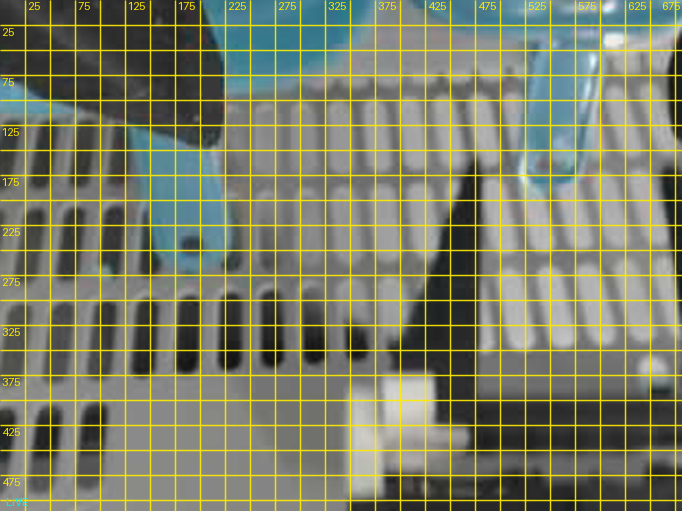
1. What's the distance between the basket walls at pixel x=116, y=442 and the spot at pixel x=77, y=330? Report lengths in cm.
approximately 4.5 centimeters
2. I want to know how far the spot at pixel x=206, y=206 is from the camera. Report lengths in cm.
approximately 44.6 centimeters
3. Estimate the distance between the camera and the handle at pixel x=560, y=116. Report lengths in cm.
approximately 47.7 centimeters
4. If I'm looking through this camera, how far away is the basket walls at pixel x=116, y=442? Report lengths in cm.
approximately 48.0 centimeters
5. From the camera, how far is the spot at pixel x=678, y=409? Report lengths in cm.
approximately 34.1 centimeters
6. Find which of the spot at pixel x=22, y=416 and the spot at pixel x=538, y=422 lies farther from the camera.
the spot at pixel x=22, y=416
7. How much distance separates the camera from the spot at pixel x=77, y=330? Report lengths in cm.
approximately 50.3 centimeters
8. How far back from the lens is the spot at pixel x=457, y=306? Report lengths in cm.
approximately 34.1 centimeters
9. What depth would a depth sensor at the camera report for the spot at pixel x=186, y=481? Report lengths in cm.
approximately 47.1 centimeters
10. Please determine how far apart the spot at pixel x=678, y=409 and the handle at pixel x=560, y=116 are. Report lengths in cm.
approximately 16.0 centimeters
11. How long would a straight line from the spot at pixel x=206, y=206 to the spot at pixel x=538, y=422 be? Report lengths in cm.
approximately 15.0 centimeters
